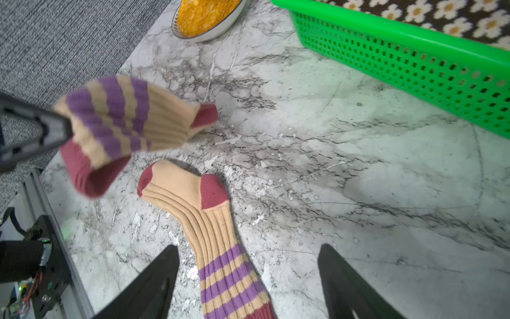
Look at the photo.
**Would lining up on the held sock at (118, 122) mean heading right? (yes/no)**
No.

**What's the tool-frame vertical offset between the gripper's line and the held sock at (118, 122)?**
Up: 1.7 inches.

